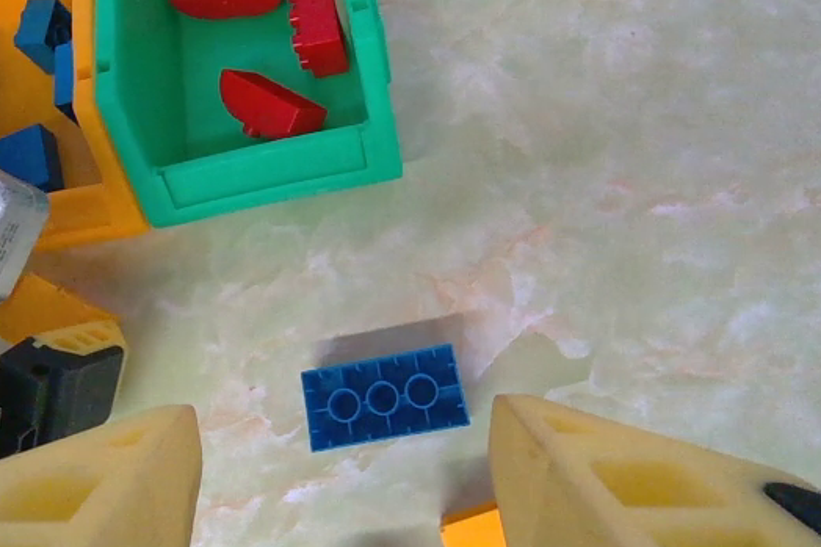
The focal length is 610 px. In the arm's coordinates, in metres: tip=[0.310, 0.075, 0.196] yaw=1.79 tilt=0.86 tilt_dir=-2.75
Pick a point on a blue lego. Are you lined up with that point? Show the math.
Blue lego: at (409, 392)
Going straight down, the gripper lands at: (430, 441)
Error right in the picture ≈ -0.005 m
Error up in the picture ≈ 0.019 m
Picture right, in the arm's axes = (cos(yaw), sin(yaw)) = (cos(1.79), sin(1.79)) = (-0.217, 0.976)
Picture up, in the arm's axes = (-sin(yaw), cos(yaw)) = (-0.976, -0.217)
Move = error right · picture right + error up · picture up = -0.005 · (-0.217, 0.976) + 0.019 · (-0.976, -0.217) = (-0.017, -0.009) m
New position = tip + move = (0.310, 0.075) + (-0.017, -0.009) = (0.293, 0.066) m
Length of the move = √((-0.017)² + (-0.009)²) = 0.019 m
Lined up (within 0.02 m)? 0.019 < 0.02, so yes
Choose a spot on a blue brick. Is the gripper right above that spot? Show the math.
Blue brick: at (47, 24)
Going straight down, the gripper lands at: (430, 441)
Error right in the picture ≈ -0.189 m
Error up in the picture ≈ 0.219 m
Picture right, in the arm's axes = (cos(yaw), sin(yaw)) = (cos(1.79), sin(1.79)) = (-0.217, 0.976)
Picture up, in the arm's axes = (-sin(yaw), cos(yaw)) = (-0.976, -0.217)
Move = error right · picture right + error up · picture up = -0.189 · (-0.217, 0.976) + 0.219 · (-0.976, -0.217) = (-0.173, -0.232) m
New position = tip + move = (0.310, 0.075) + (-0.173, -0.232) = (0.137, -0.157) m
Length of the move = √((-0.173)² + (-0.232)²) = 0.289 m
Lined up (within 0.02 m)? 0.289 ≥ 0.02, so no
